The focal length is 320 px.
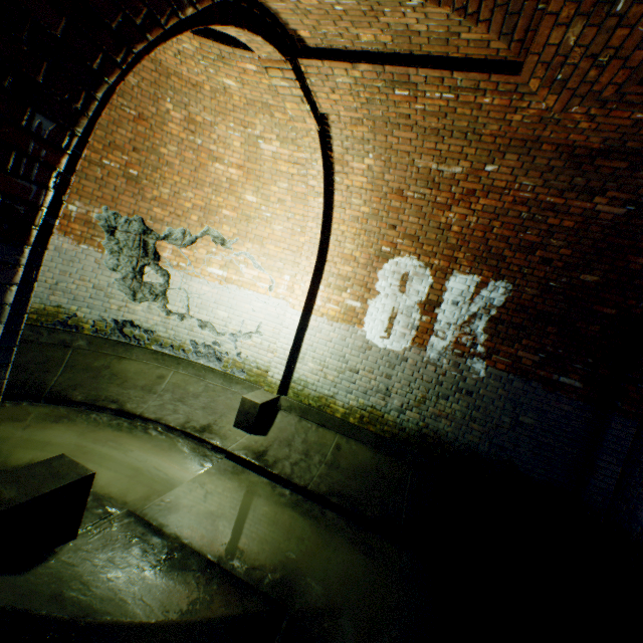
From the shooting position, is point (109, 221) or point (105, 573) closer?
point (105, 573)

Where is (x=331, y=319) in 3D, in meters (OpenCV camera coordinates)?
(0.17, -0.03, 5.75)

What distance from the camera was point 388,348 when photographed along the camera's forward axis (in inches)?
215

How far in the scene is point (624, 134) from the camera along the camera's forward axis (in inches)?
114

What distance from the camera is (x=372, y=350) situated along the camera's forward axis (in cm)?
552

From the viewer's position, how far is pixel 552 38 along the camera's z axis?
229 cm

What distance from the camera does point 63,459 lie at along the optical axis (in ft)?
8.10

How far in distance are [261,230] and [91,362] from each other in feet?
12.3

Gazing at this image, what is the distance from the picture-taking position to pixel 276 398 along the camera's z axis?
5707 millimetres

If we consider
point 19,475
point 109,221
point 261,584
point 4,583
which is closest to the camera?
point 4,583

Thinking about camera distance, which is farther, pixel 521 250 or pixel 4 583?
pixel 521 250

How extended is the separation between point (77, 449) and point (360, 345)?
411cm

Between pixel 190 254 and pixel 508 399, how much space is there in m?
6.01

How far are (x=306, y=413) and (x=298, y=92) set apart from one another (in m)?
4.66

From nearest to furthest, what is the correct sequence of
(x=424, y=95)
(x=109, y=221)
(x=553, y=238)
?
(x=424, y=95)
(x=553, y=238)
(x=109, y=221)

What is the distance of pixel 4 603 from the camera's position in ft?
5.44

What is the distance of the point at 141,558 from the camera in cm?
250

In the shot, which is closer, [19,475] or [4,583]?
[4,583]

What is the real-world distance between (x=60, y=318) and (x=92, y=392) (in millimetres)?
1679

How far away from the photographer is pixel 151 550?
8.54ft

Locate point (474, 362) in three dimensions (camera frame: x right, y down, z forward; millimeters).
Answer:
(2413, 641, 5062)

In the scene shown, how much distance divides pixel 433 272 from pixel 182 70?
14.4 feet

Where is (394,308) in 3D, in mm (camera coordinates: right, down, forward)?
(1228, -212, 5418)
